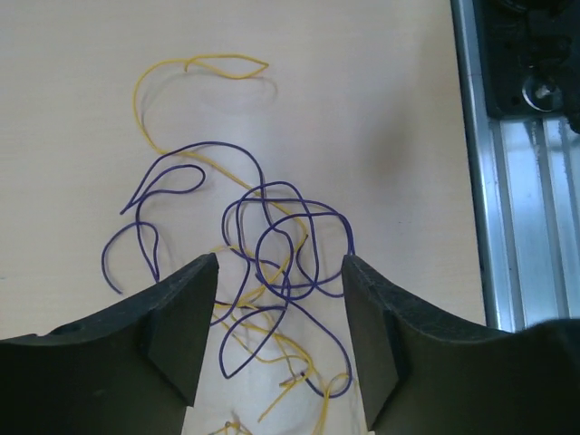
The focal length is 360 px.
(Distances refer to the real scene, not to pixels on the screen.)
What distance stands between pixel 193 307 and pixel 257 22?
218 mm

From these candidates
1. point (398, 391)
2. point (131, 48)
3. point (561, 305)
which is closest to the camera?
point (398, 391)

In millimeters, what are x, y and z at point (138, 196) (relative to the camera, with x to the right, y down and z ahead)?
(-108, -19, 248)

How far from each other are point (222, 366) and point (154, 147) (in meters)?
0.16

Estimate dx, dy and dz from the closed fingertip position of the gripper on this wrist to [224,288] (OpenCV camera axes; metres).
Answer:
(-0.040, 0.028, 0.089)

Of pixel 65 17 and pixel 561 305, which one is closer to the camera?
pixel 561 305

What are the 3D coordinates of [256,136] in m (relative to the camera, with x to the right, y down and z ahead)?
(-0.026, -0.060, 0.249)

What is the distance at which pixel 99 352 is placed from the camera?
70 mm

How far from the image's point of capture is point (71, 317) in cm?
24.1

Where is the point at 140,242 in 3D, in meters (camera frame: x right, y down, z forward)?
(-0.105, 0.014, 0.244)

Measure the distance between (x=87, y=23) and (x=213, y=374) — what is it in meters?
0.27

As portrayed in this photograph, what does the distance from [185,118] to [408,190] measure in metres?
0.16

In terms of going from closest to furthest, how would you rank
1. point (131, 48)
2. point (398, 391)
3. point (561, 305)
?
point (398, 391)
point (561, 305)
point (131, 48)

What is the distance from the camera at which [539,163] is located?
0.24 metres

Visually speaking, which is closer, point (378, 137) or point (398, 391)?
point (398, 391)

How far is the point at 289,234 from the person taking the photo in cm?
24.1

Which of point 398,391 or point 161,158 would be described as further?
point 161,158

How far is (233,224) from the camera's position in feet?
0.80

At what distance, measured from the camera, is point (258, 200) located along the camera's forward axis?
0.24 meters

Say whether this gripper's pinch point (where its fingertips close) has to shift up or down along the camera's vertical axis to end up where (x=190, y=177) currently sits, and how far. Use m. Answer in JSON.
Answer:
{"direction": "up", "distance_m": 0.048}

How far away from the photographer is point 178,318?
0.389ft

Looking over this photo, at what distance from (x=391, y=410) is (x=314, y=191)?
16.2 cm

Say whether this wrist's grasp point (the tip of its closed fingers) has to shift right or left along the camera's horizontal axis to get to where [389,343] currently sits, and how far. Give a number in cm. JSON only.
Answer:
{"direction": "right", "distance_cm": 3.3}

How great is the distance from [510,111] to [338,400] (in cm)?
22.3

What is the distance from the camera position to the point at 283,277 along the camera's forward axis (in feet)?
0.78

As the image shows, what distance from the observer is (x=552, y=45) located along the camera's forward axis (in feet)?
0.78

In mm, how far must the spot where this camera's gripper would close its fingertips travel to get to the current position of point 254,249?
93
